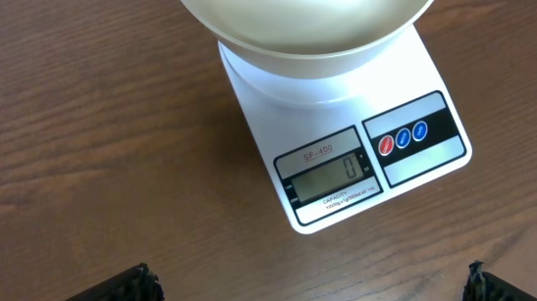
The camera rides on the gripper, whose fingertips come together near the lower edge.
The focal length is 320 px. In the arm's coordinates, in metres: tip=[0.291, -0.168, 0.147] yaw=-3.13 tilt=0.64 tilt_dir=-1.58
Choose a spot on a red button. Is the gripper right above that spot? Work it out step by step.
Red button: at (386, 143)
Going straight down, the gripper lands at: (309, 257)
Error right in the picture ≈ 0.057 m
Error up in the picture ≈ 0.086 m
Picture right, in the arm's axes = (cos(yaw), sin(yaw)) = (cos(-3.13), sin(-3.13)) = (-1.000, -0.012)
Picture up, in the arm's axes = (-sin(yaw), cos(yaw)) = (0.012, -1.000)
Move = error right * picture right + error up * picture up = 0.057 * (-1.000, -0.012) + 0.086 * (0.012, -1.000) = (-0.056, -0.087) m
New position = tip + move = (0.291, -0.168) + (-0.056, -0.087) = (0.235, -0.255) m
Distance to move = sqrt((-0.056)^2 + (-0.087)^2) = 0.103 m
Lined up (within 0.02 m)? 0.103 >= 0.02, so no
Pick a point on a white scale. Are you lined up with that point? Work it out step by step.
White scale: at (360, 133)
Going straight down, the gripper lands at: (309, 257)
Error right in the picture ≈ 0.038 m
Error up in the picture ≈ 0.093 m
Picture right, in the arm's axes = (cos(yaw), sin(yaw)) = (cos(-3.13), sin(-3.13)) = (-1.000, -0.012)
Picture up, in the arm's axes = (-sin(yaw), cos(yaw)) = (0.012, -1.000)
Move = error right * picture right + error up * picture up = 0.038 * (-1.000, -0.012) + 0.093 * (0.012, -1.000) = (-0.037, -0.093) m
New position = tip + move = (0.291, -0.168) + (-0.037, -0.093) = (0.254, -0.261) m
Distance to move = sqrt((-0.037)^2 + (-0.093)^2) = 0.100 m
Lined up (within 0.02 m)? 0.100 >= 0.02, so no
